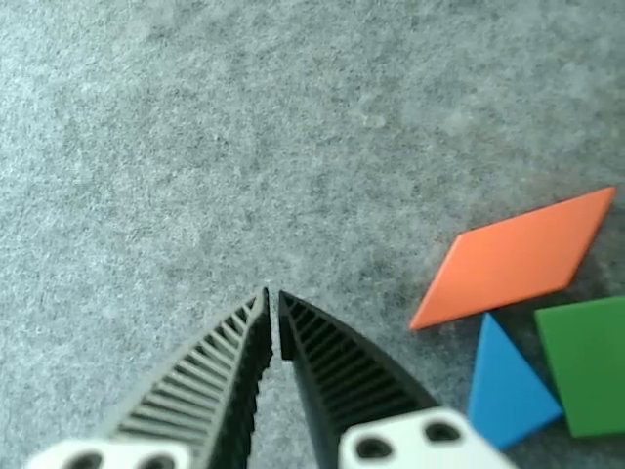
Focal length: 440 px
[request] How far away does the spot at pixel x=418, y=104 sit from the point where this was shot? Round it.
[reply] I'd say 7 in.
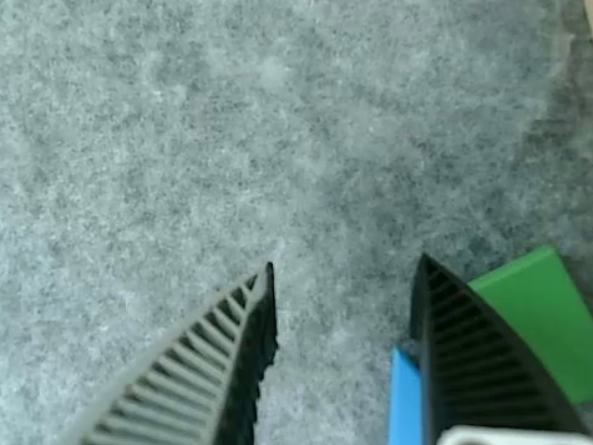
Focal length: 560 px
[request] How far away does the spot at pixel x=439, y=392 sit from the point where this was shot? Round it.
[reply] I'd say 4 in.
